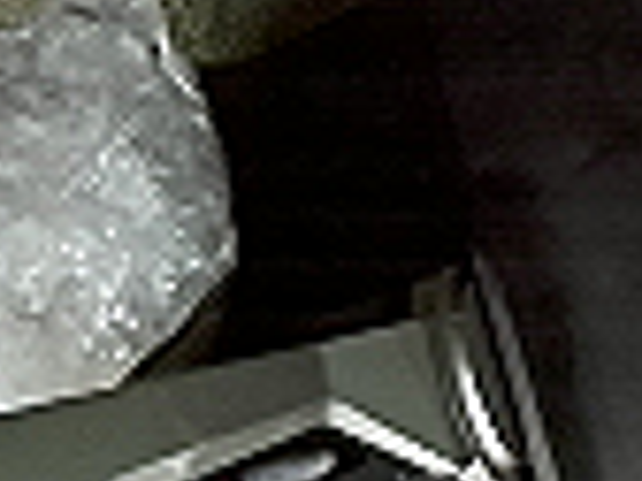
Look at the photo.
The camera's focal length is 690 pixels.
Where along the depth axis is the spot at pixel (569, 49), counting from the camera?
416 millimeters
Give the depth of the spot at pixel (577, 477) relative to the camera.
378 millimeters
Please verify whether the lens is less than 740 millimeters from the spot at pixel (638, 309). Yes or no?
Yes
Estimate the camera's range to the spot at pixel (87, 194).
333 millimeters
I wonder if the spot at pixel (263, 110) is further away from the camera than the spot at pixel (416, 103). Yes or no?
Yes
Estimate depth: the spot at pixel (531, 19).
433 millimeters
